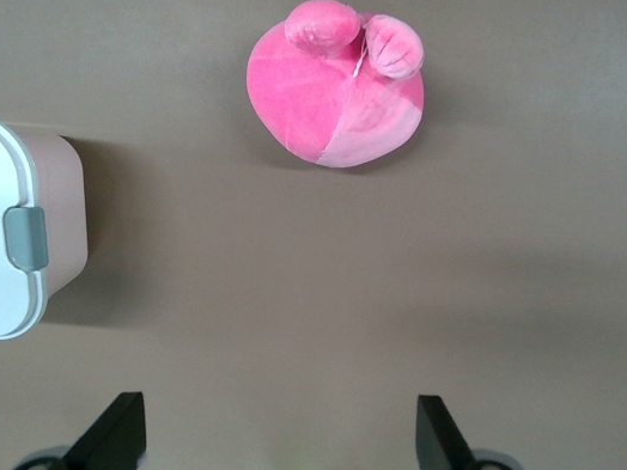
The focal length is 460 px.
Q: Let me know the depth of the spot at (175,47). Give it in inches.
A: approximately 21.7 inches
Q: Which one is closer to the lens, the spot at (499,13) or the spot at (359,290), in this image?
A: the spot at (499,13)
Q: For the spot at (399,38) and the spot at (199,248), whose distance to the camera is larger?
A: the spot at (199,248)
Q: What distance separates the spot at (493,75) from the camera in inches?
A: approximately 21.0 inches
Q: How long would a straight line from the spot at (175,47) to the spot at (493,75) be in inches?
A: approximately 14.8 inches
Q: Find the depth of the spot at (448,68). Give it in inches.
A: approximately 21.1 inches
Q: What's the straight distance from the spot at (199,248) over to the spot at (399,38) in inches?
A: approximately 14.7 inches
Q: Calculate the distance from the spot at (499,13) to the spot at (359,290). Give it in inches.
A: approximately 14.4 inches
